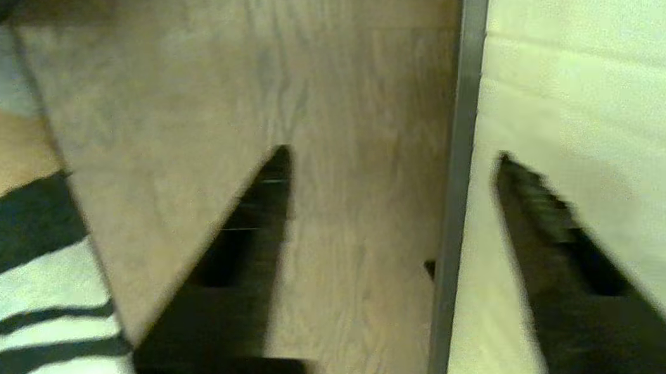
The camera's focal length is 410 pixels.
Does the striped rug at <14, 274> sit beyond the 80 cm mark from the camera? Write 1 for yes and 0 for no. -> 0
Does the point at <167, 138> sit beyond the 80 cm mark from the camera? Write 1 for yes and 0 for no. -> 0
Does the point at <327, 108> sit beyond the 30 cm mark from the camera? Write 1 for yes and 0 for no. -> 1
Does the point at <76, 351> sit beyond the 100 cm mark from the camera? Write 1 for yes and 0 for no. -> 0
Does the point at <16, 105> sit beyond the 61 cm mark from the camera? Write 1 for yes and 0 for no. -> 0
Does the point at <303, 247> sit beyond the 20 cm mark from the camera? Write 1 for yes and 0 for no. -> 1
